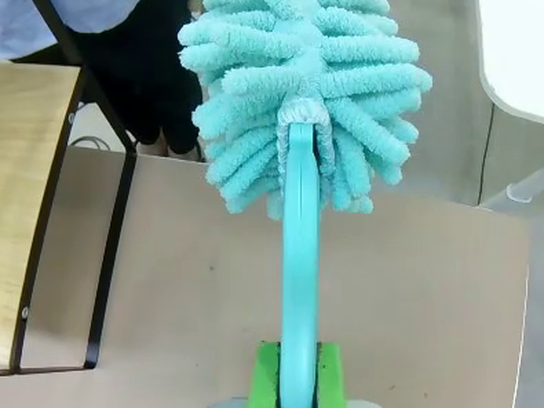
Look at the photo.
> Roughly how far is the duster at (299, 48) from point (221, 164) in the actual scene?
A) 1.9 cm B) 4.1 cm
B
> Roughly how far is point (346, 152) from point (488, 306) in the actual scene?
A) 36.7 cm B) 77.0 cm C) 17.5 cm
A
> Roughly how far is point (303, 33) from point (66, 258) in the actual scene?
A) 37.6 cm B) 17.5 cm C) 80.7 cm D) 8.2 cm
A
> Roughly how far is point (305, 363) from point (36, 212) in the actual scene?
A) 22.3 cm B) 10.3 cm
A
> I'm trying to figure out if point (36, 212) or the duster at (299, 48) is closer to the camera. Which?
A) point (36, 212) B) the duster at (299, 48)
B
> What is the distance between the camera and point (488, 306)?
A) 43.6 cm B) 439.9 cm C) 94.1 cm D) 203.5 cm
A
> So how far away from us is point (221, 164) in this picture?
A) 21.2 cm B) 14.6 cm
B
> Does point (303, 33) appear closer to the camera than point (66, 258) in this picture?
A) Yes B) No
A
